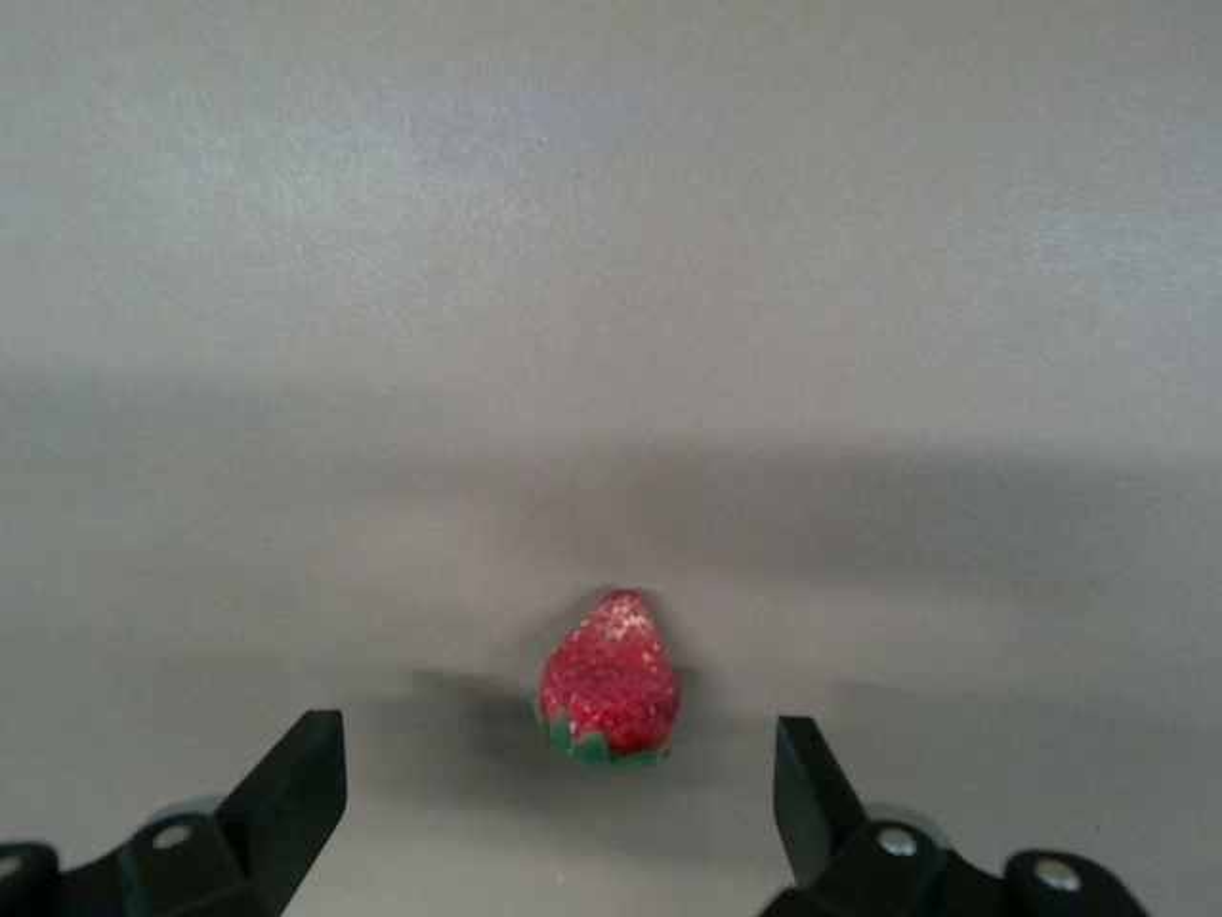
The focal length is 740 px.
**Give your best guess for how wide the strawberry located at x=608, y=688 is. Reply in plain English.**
The physical width of the strawberry located at x=608, y=688 comes out to 1.2 in.

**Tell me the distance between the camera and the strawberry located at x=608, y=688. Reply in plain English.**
The estimated depth of the strawberry located at x=608, y=688 from the camera is 6.0 in.

